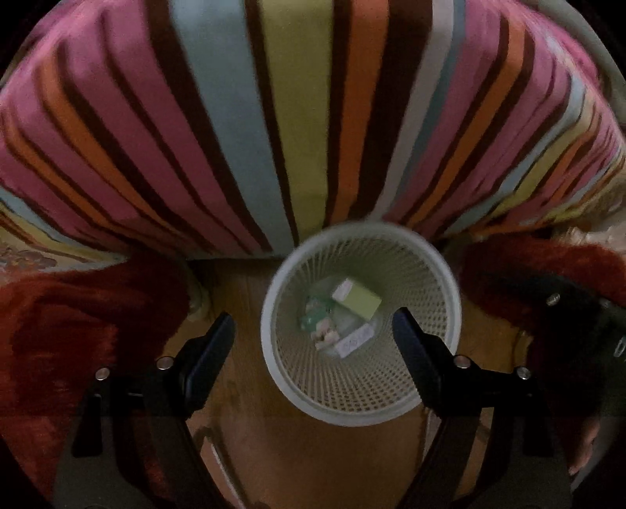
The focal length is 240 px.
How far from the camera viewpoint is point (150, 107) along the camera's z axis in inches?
3.46

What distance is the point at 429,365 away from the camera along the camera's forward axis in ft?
0.238

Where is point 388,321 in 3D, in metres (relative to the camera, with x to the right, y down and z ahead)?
(0.144, 0.129, 0.430)

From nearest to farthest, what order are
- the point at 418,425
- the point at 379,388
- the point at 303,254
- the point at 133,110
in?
1. the point at 133,110
2. the point at 303,254
3. the point at 379,388
4. the point at 418,425

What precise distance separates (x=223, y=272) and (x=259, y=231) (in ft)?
0.897

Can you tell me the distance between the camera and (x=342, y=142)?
0.467 feet

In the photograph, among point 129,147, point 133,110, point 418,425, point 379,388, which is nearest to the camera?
point 133,110

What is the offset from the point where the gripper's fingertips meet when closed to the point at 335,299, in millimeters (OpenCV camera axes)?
(44, 56, 341)

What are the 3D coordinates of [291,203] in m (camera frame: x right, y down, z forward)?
(-0.018, -0.044, 0.202)

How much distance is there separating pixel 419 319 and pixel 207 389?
0.338 metres

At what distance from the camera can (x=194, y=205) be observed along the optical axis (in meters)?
0.182

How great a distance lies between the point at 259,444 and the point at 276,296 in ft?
1.400

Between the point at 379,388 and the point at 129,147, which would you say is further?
the point at 379,388

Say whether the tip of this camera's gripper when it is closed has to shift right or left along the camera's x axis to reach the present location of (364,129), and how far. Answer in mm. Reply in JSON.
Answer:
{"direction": "right", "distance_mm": 32}

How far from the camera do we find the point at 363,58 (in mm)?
85

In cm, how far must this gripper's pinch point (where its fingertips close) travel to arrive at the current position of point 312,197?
10.7

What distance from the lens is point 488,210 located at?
255mm

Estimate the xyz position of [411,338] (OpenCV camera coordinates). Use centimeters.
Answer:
(4.1, 3.5, 9.1)

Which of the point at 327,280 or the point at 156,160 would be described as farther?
the point at 327,280

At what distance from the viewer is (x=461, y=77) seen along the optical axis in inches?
3.47

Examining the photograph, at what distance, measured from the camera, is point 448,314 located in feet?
0.901

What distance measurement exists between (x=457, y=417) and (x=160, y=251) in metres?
0.342

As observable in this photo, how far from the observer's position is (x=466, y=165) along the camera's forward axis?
166 mm

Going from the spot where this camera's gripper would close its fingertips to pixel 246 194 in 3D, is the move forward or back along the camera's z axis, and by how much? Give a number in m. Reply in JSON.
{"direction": "forward", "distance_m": 0.049}

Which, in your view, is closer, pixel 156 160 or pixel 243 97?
pixel 243 97

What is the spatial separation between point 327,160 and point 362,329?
0.398 metres

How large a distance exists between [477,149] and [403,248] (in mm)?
169
